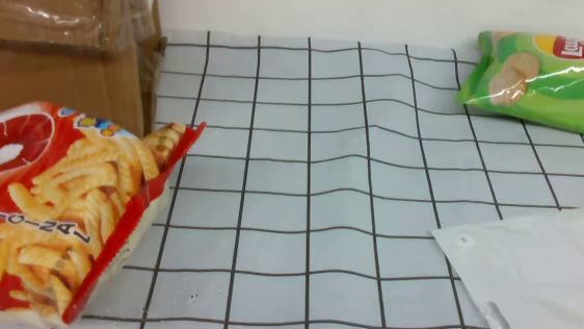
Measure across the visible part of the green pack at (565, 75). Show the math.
True size ~ 7.8 cm
Edges: (560, 129), (569, 38)
Size in the image = sqrt((569 - 560)**2 + (129 - 38)**2) = 91 px
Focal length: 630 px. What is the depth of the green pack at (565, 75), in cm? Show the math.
Depth = focal length * true size / size in the image = 630 * 7.8 / 91 = 54.0 cm
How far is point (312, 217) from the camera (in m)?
0.45
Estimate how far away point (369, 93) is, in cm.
57.7
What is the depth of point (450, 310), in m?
0.41
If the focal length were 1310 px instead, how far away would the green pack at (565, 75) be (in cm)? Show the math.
Depth = focal length * true size / size in the image = 1310 * 7.8 / 91 = 112.3 cm
